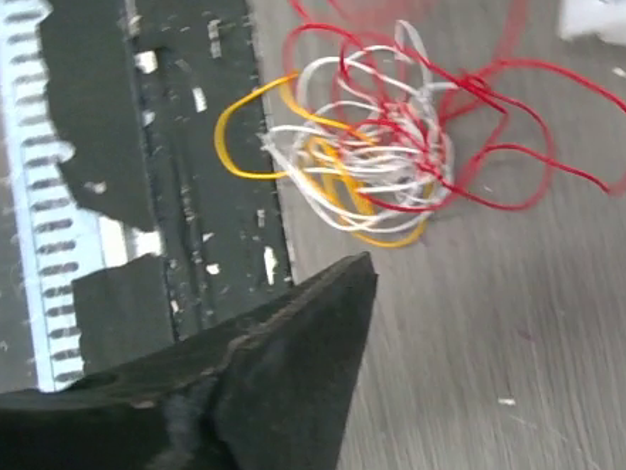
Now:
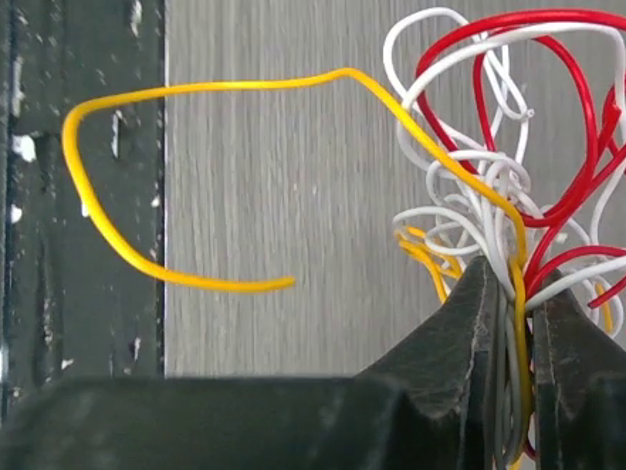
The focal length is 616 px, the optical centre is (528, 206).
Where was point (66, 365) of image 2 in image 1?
[206, 238]
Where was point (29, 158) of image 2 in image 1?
[149, 70]
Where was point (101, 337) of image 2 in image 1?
[230, 211]
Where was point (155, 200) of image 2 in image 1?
[253, 89]
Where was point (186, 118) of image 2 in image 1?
[269, 17]
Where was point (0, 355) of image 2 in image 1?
[156, 234]
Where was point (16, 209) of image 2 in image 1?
[148, 113]
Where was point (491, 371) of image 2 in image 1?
on the gripper
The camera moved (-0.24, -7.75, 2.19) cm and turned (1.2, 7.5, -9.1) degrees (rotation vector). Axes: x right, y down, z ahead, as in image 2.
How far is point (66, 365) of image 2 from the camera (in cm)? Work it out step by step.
Match in image 1: (206, 238)
Lens distortion: too large to triangulate
Depth ~ 26.8 cm
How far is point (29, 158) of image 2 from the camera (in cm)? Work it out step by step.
Match in image 1: (149, 70)
Lens distortion: too large to triangulate
Depth ~ 27.1 cm
